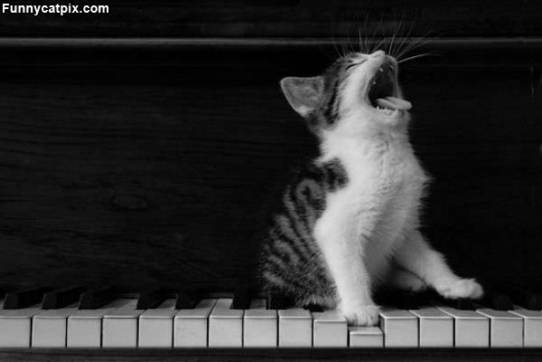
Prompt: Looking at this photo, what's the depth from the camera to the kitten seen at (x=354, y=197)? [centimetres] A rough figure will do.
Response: It's 54 cm away.

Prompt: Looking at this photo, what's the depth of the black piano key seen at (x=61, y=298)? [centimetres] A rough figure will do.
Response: It's 53 cm away.

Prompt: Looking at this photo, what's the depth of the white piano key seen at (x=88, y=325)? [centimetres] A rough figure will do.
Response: It's 50 cm away.

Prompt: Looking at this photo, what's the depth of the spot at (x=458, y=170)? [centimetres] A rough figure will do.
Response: It's 63 cm away.

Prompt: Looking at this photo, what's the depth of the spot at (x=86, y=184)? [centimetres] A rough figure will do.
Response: It's 62 cm away.

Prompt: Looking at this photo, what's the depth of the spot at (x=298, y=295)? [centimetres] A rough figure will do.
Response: It's 56 cm away.

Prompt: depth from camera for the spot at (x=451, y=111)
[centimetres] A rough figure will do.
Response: Roughly 63 cm from the viewpoint.

